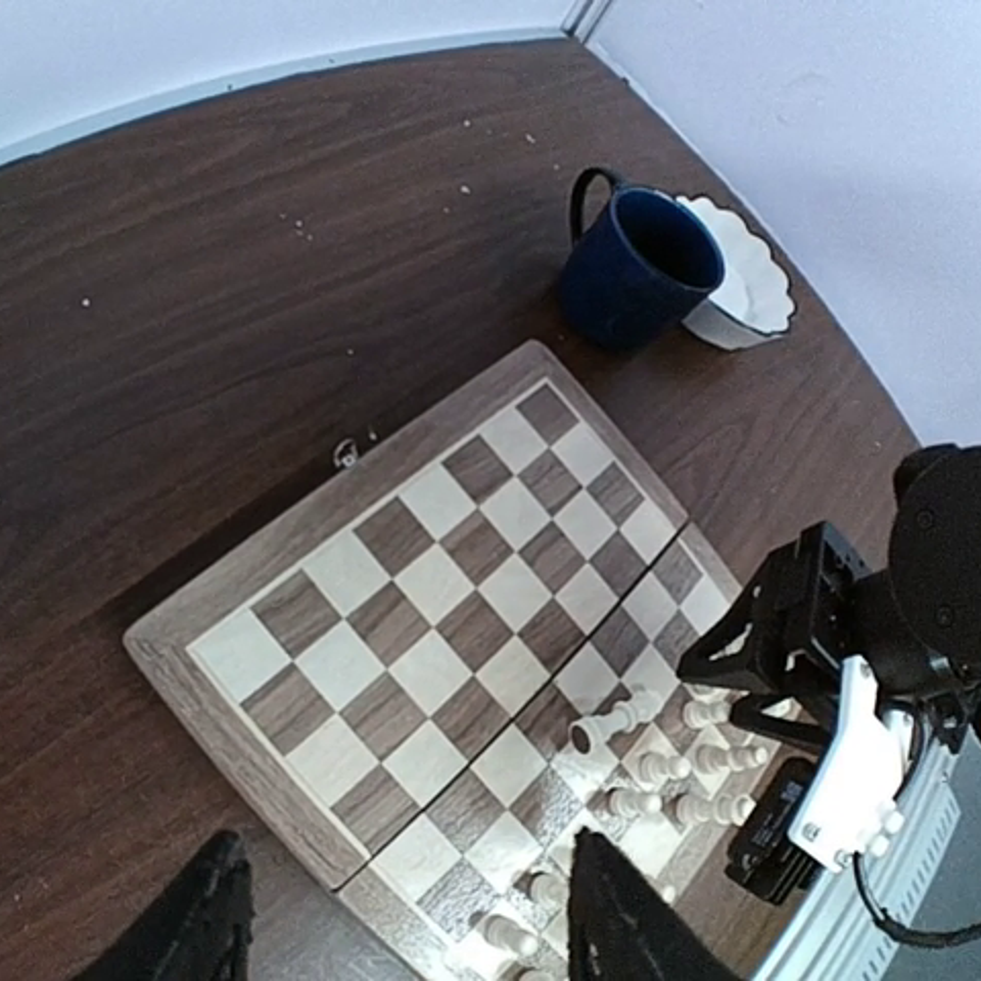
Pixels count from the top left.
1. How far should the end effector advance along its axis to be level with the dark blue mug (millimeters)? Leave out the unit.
338
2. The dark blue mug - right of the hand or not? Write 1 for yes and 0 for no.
1
